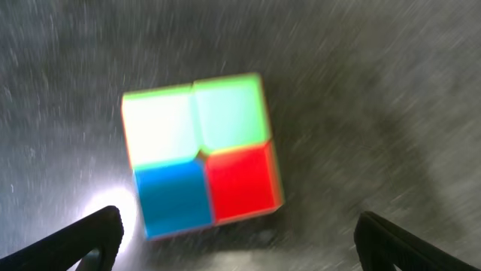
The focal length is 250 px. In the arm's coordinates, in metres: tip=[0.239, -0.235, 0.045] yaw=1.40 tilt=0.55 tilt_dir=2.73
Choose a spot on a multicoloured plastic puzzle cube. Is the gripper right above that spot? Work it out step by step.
Multicoloured plastic puzzle cube: pixel (199, 150)
Where the gripper would land: (240, 213)
Error right in the image ≈ -0.016 m
Error up in the image ≈ 0.025 m
Image right, in the arm's axes = (cos(yaw), sin(yaw)) = (cos(1.40), sin(1.40)) = (0.170, 0.985)
Image up, in the arm's axes = (-sin(yaw), cos(yaw)) = (-0.985, 0.170)
Move = error right × image right + error up × image up = -0.016 × (0.170, 0.985) + 0.025 × (-0.985, 0.170) = (-0.027, -0.012) m
New position = tip + move = (0.239, -0.235) + (-0.027, -0.012) = (0.212, -0.247) m
Distance to move = √((-0.027)² + (-0.012)²) = 0.030 m
Lined up (within 0.02 m)? 0.030 ≥ 0.02, so no
